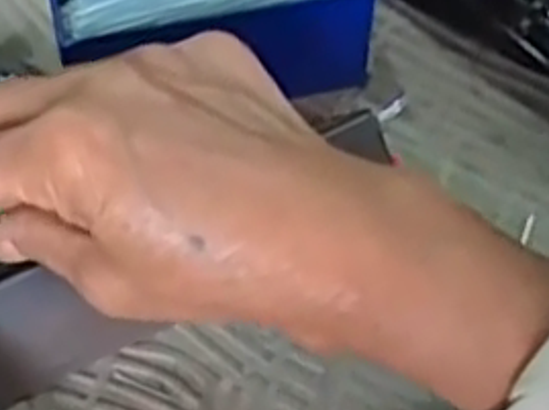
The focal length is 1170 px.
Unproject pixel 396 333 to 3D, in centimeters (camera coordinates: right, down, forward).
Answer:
(2.9, 3.1, 28.2)

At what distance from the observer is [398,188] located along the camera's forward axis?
0.298 metres

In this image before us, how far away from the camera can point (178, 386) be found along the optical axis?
353mm

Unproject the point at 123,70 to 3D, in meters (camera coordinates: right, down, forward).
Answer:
(-0.039, -0.035, 0.300)

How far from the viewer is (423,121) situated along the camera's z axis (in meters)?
0.425

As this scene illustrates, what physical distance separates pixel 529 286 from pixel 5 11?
260 millimetres

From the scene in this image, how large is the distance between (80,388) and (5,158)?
9.1cm

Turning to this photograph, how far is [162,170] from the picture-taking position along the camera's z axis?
0.283m

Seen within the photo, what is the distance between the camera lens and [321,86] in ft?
1.406

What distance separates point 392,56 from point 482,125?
0.152ft

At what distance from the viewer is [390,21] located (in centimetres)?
46.1

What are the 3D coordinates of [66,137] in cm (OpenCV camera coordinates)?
(-5.1, -1.6, 28.2)

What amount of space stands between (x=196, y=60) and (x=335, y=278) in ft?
0.241

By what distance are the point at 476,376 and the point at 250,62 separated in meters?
0.102

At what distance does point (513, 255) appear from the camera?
0.293 meters

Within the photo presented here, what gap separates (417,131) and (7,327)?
16.3 cm

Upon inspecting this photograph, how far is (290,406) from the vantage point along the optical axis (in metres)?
0.349

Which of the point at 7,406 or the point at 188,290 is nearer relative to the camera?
the point at 188,290

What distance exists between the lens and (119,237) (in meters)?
0.284
